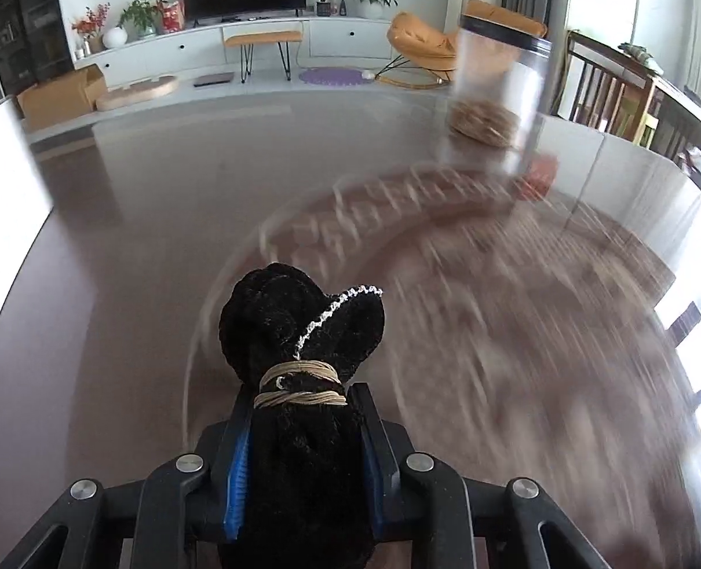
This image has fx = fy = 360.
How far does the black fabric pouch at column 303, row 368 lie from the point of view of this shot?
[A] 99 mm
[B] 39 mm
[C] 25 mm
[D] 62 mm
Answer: [A]
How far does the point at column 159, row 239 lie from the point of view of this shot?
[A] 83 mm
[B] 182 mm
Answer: [B]
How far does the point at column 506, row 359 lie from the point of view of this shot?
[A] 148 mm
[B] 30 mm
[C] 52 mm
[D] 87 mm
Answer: [A]
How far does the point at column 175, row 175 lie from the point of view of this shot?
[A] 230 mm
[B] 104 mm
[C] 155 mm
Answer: [A]
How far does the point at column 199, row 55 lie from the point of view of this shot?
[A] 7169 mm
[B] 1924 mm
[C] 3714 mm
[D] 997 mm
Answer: [B]
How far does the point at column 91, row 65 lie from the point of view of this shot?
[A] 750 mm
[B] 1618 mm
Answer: [B]
